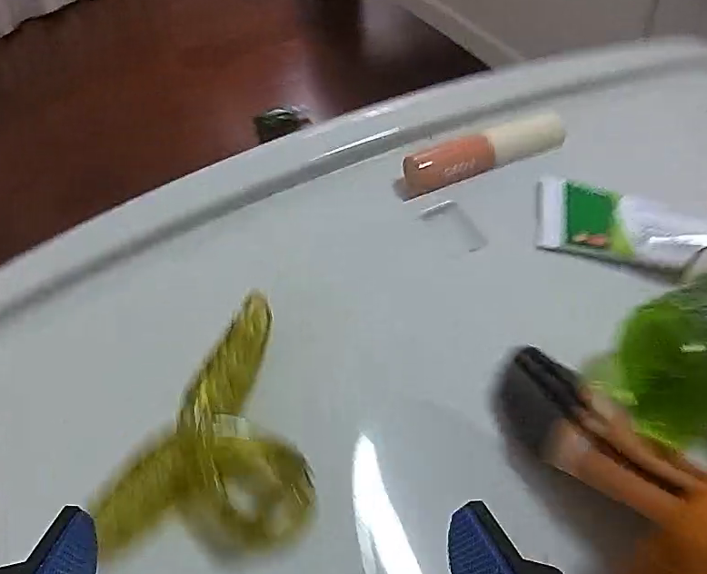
In this photo, of the spot at pixel (194, 515) and the spot at pixel (112, 70), the one closer to the camera is the spot at pixel (194, 515).
From where the picture was taken, the spot at pixel (526, 500) is about 15.7 cm away.
The picture puts the spot at pixel (481, 413) at a depth of 17.5 cm.
The estimated depth of the spot at pixel (68, 165) from the camera is 89.0 cm.
The camera depth at the spot at pixel (38, 50) is 121.7 cm.
